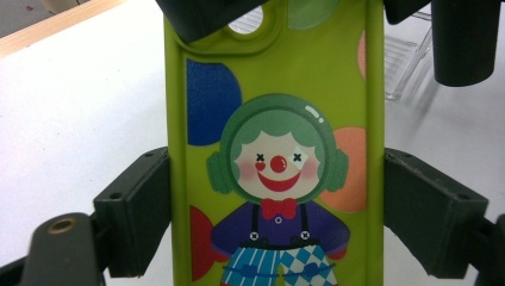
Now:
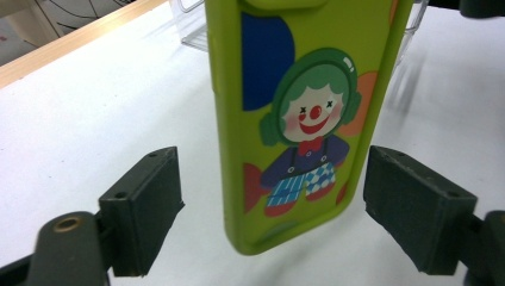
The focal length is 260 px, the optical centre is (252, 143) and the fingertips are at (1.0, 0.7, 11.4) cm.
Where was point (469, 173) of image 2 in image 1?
[491, 185]
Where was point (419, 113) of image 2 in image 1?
[441, 114]
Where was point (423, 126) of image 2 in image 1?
[443, 128]
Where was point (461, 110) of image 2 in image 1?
[489, 113]
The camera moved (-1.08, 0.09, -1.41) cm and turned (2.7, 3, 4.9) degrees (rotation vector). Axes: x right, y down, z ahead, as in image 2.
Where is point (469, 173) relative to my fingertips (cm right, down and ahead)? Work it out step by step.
Same point in image 1: (491, 185)
Lens distortion: small
With the camera's turn undone = (491, 185) rotated by (-2.7, -3, -4.9) degrees = (472, 176)
Shift in x = 472 - 469 = 3 px, too small to triangulate
Depth by eye: about 20.0 cm
Right of the camera: about 16.9 cm
Down from the camera: about 2.4 cm
Offset = (right, down, depth) - fingertips = (16.9, 2.4, 20.0) - (1.0, 0.7, 11.4) = (15.9, 1.7, 8.6) cm
Between the fingers? no
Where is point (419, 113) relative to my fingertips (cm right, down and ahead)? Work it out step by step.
Same point in image 1: (441, 114)
Lens distortion: small
With the camera's turn undone = (441, 114) rotated by (-2.7, -3, -4.9) degrees = (418, 112)
Shift in x = 418 - 419 = -1 px, too small to triangulate
Depth by eye: about 24.2 cm
Right of the camera: about 15.8 cm
Down from the camera: about -2.8 cm
Offset = (right, down, depth) - fingertips = (15.8, -2.8, 24.2) - (1.0, 0.7, 11.4) = (14.8, -3.5, 12.8) cm
Between the fingers? no
